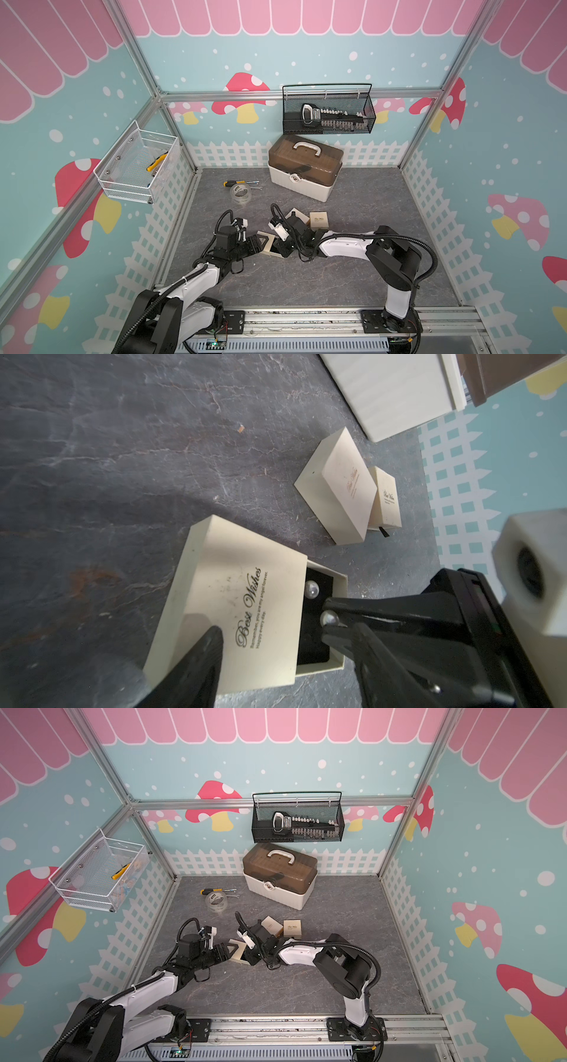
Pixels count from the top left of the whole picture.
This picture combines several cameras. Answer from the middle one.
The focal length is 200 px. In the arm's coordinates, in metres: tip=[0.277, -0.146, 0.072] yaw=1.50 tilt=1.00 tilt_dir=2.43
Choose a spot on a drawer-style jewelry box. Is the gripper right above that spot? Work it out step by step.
Drawer-style jewelry box: at (245, 598)
Spot straight below the gripper: (254, 629)
Offset right in the image ~ -0.008 m
Offset up in the image ~ 0.016 m
Image right, in the arm's axes = (cos(yaw), sin(yaw)) = (cos(1.50), sin(1.50)) = (0.071, 0.997)
Image up, in the arm's axes = (-sin(yaw), cos(yaw)) = (-0.997, 0.071)
Move = offset right * image right + offset up * image up = -0.008 * (0.071, 0.997) + 0.016 * (-0.997, 0.071) = (-0.017, -0.007) m
New position = tip + move = (0.277, -0.146) + (-0.017, -0.007) = (0.260, -0.153) m
Distance to move = sqrt((-0.017)**2 + (-0.007)**2) = 0.018 m
Lined up (within 0.02 m)? 0.018 < 0.02, so yes
